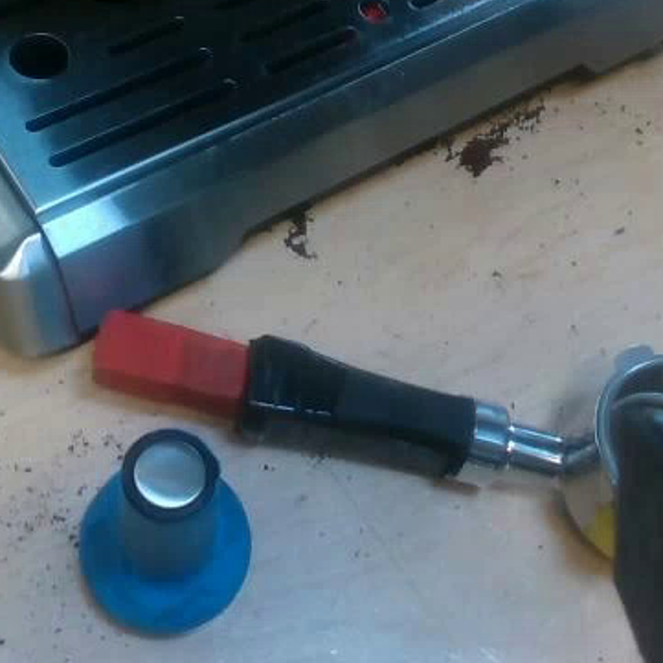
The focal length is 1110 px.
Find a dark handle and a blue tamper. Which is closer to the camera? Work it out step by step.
Dark handle: at (296, 386), depth ≈ 33.7 cm
Blue tamper: at (166, 529), depth ≈ 28.0 cm
Depths: 28.0 < 33.7
Answer: blue tamper
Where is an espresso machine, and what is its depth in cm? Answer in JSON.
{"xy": [122, 19], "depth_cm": 37.2}
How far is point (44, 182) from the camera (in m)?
0.335
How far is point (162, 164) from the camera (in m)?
0.344
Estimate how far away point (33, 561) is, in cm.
33.4
